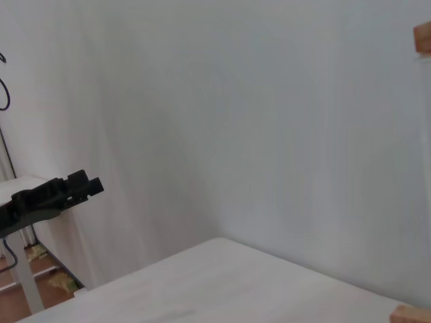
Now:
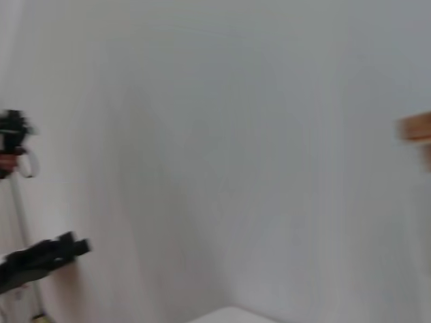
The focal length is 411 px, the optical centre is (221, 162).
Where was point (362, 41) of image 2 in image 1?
out of view
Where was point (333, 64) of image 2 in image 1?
out of view
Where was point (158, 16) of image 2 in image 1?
out of view
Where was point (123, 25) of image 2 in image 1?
out of view
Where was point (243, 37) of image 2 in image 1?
out of view
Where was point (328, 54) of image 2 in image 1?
out of view
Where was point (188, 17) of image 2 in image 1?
out of view
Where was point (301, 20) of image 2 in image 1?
out of view
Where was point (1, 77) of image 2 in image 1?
out of view
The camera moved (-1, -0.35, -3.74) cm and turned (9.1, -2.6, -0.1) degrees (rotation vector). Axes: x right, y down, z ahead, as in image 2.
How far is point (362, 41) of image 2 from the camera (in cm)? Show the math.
In image 1: out of view, so can't triangulate
Depth by eye ≈ 38.7 cm
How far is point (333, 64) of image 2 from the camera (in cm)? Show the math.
In image 1: out of view, so can't triangulate
Depth by eye ≈ 41.3 cm
